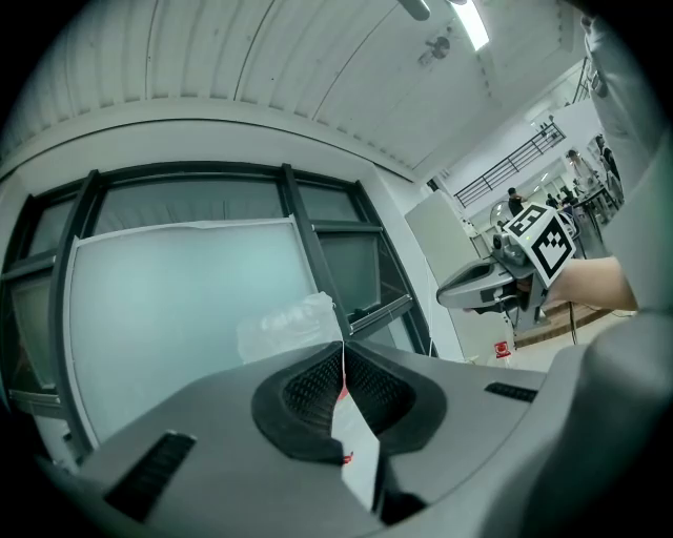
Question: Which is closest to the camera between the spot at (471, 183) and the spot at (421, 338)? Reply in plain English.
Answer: The nearer one is the spot at (421, 338).

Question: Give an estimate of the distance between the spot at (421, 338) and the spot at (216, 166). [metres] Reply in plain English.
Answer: Roughly 2.40 meters in a straight line.

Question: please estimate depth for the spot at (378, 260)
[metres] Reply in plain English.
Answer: Estimated at 1.66 meters.

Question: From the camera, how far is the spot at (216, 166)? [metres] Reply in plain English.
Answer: Close to 0.94 meters.

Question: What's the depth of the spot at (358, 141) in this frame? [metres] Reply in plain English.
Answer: 1.50 meters, roughly.

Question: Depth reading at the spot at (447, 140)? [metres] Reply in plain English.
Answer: Roughly 1.64 meters from the viewpoint.

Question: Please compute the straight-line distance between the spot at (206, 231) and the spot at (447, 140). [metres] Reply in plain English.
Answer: roughly 2.98 meters

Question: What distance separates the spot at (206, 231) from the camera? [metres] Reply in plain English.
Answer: Its depth is about 0.79 meters.

